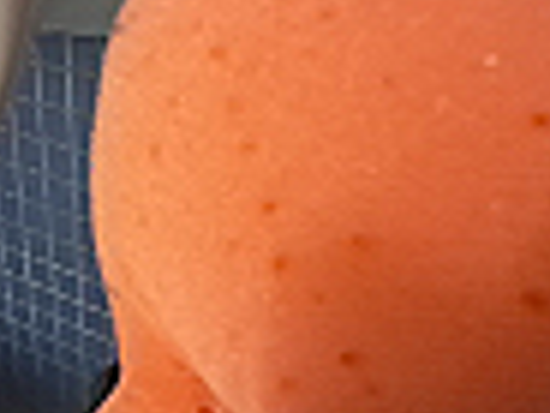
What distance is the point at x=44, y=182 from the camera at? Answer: 0.695 m
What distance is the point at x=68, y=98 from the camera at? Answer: 0.619 m
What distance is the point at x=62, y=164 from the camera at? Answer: 0.668 m
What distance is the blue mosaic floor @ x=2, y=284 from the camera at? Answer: 0.829 m
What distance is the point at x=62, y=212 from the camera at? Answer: 0.706 m
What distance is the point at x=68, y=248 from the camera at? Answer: 0.732 m
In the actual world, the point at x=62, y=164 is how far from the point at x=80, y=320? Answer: 0.267 m
